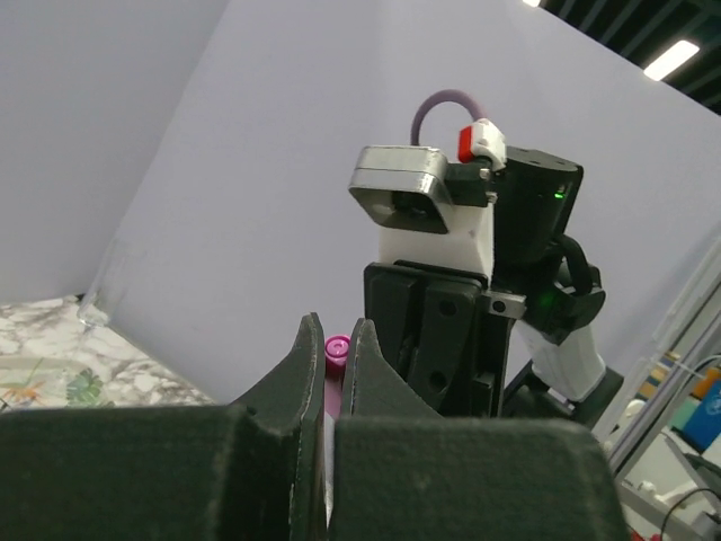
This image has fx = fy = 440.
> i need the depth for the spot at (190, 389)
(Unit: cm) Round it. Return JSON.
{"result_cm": 84}
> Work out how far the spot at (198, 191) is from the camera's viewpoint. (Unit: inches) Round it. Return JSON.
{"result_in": 35}
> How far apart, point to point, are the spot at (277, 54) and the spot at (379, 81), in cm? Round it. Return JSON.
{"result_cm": 21}
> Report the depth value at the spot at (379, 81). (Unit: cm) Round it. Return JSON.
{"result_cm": 82}
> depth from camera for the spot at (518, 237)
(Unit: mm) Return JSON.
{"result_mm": 256}
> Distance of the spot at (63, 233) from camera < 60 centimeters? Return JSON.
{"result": false}
